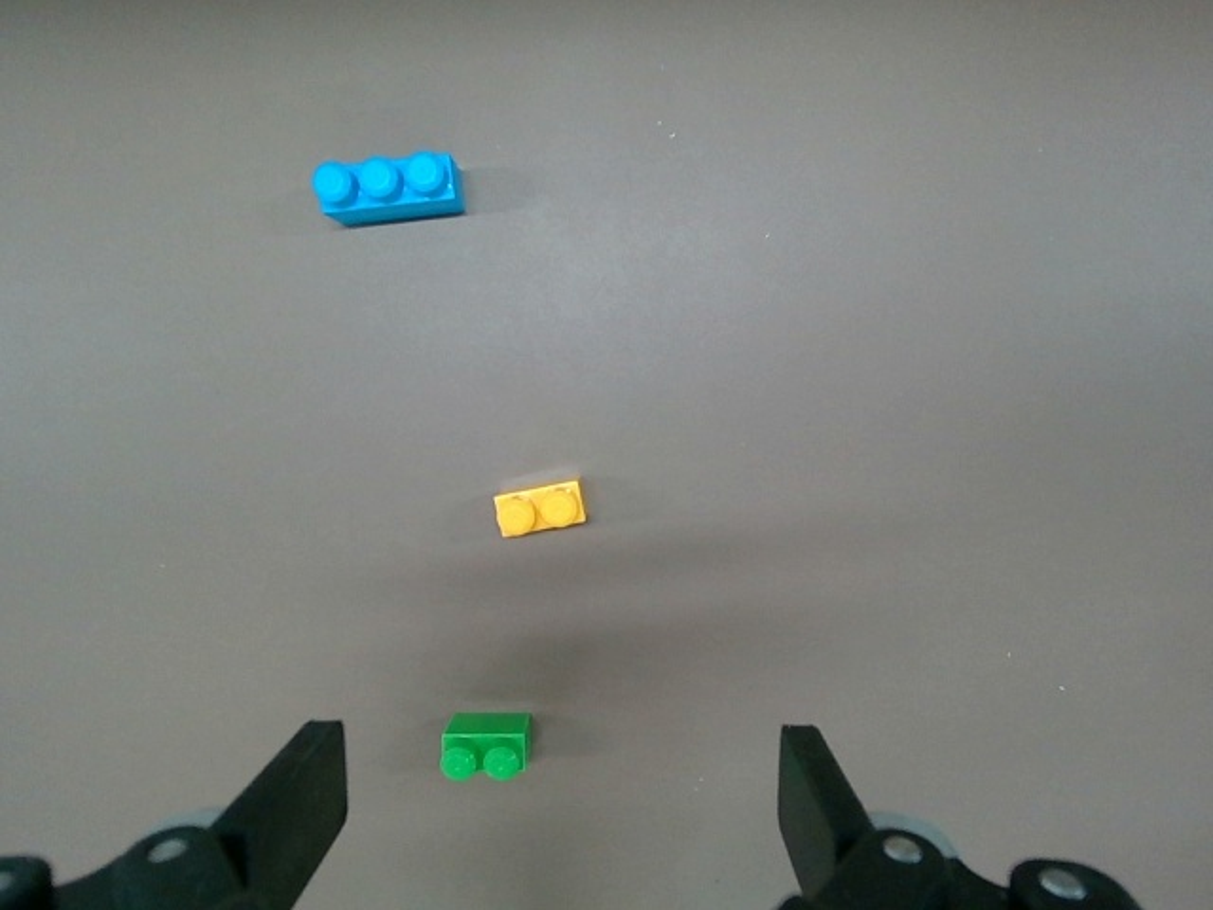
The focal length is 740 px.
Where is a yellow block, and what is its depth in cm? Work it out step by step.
Location: (550, 507)
Edges: (496, 518), (582, 501)
Span in the image = sqrt((582 - 496)^2 + (518 - 501)^2) = 88 px
Real span ≈ 6.3 cm
Depth = focal length * real span / span in the image = 740 * 6.3 / 88 = 53.0 cm
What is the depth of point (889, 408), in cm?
56.6
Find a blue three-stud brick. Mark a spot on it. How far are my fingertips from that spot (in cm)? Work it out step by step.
Where the fingertips would meet: at (566, 741), depth ≈ 16.4 cm
Blue three-stud brick: at (376, 190), depth ≈ 50.0 cm
Forward = object depth - fingertip depth = 50.0 - 16.4 = 33.6 cm
Right of the fingertips ≈ -15.1 cm
Down from the fingertips ≈ -24.9 cm
Straight-line distance = sqrt(forward^2 + right^2 + down^2) = sqrt(33.6^2 + (-15.1)^2 + (-24.9)^2) = 44.5 cm
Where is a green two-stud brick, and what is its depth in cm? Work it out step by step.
Location: (489, 744)
Edges: (442, 746), (529, 746)
Span in the image = 529 - 442 = 87 px
Real span ≈ 6.6 cm
Depth = focal length * real span / span in the image = 740 * 6.6 / 87 = 56.1 cm
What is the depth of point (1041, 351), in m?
0.561
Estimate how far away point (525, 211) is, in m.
0.547
